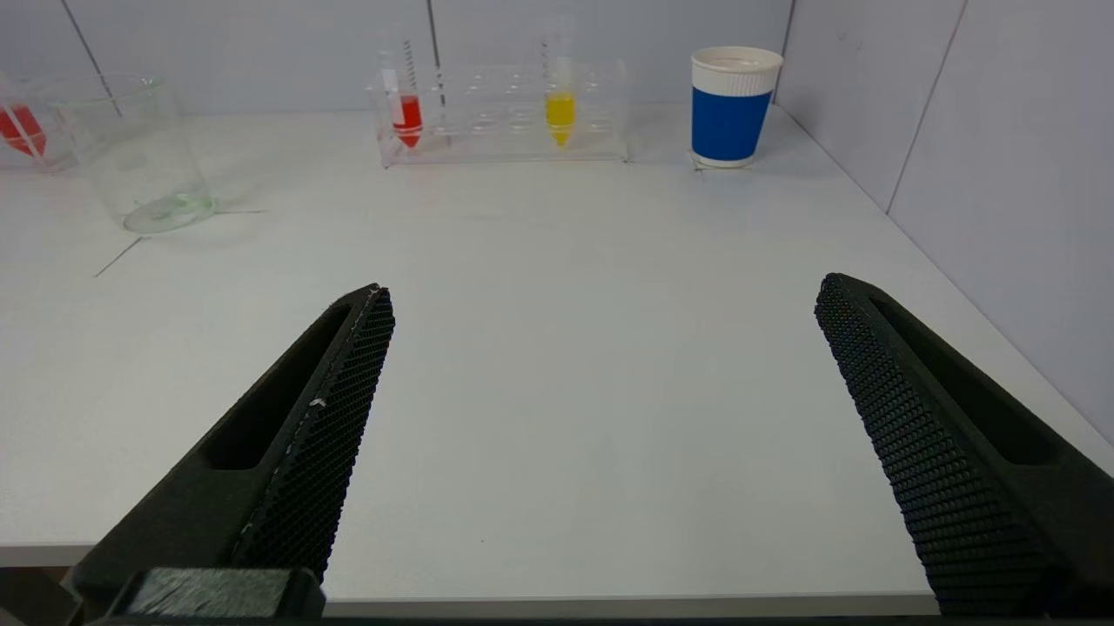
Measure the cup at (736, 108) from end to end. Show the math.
Actual span: about 10.9 cm
Edge pixels: (736, 166), (737, 46)
Span in the image = sqrt((737 - 736)^2 + (166 - 46)^2) = 120 px
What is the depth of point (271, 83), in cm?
66.9
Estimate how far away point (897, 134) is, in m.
0.437
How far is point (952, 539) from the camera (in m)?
0.081
